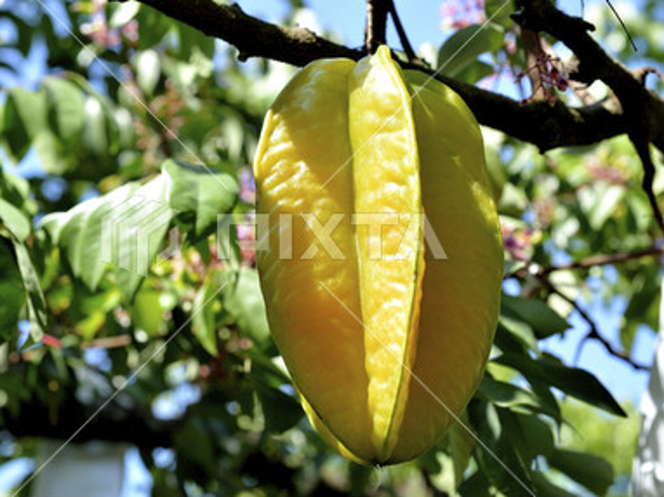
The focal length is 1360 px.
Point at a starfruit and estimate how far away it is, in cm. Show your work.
Position in the image: (376, 252)
Opposite edges: (358, 61), (397, 461)
Size in pixels = √((397 - 358)² + (461 - 61)²) = 402 px
Physical size ≈ 11.8 cm
Depth = focal length × physical size / size in pixels = 1360 × 11.8 / 402 = 39.9 cm
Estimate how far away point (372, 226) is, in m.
0.40
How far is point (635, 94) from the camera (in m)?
0.51
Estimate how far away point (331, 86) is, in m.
0.42
